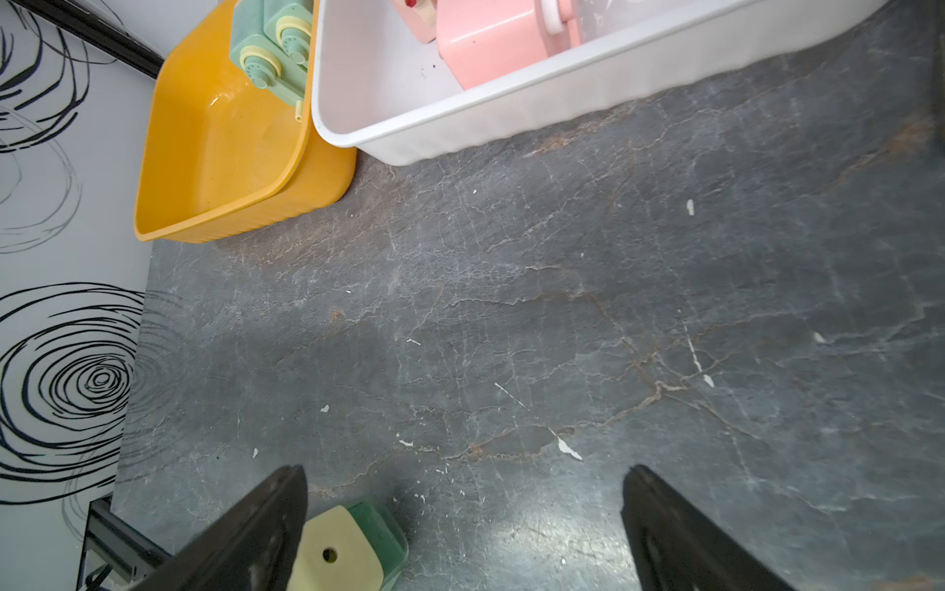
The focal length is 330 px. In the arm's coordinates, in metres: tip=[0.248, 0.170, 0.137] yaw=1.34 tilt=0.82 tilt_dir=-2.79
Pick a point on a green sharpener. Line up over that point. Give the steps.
Green sharpener: pixel (358, 548)
Where the gripper would land: (570, 418)
Error right in the picture ≈ -0.132 m
Error up in the picture ≈ -0.081 m
Picture right, in the arm's axes = (cos(yaw), sin(yaw)) = (cos(1.34), sin(1.34)) = (0.229, 0.973)
Picture up, in the arm's axes = (-sin(yaw), cos(yaw)) = (-0.973, 0.229)
Move = error right × picture right + error up × picture up = -0.132 × (0.229, 0.973) + (-0.081) × (-0.973, 0.229) = (0.049, -0.147) m
New position = tip + move = (0.248, 0.170) + (0.049, -0.147) = (0.297, 0.023) m
Length of the move = √(0.049² + (-0.147)²) = 0.155 m
Lined up to begin with (within 0.02 m)? 0.155 ≥ 0.02, so no
